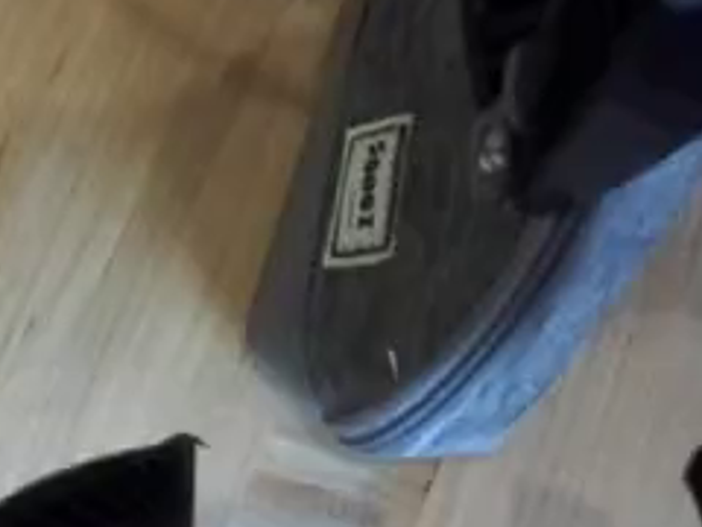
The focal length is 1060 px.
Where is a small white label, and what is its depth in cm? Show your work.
Pixel: (364, 215)
Opposite edges: (357, 265), (378, 120)
Apparent span = √((378 - 357)² + (265 - 120)²) = 147 px
Real span ≈ 3.7 cm
Distance = focal length · real span / apparent span = 1060 · 3.7 / 147 = 26.7 cm
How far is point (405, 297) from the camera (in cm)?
23.9
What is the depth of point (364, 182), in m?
0.260
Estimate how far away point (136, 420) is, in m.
0.290
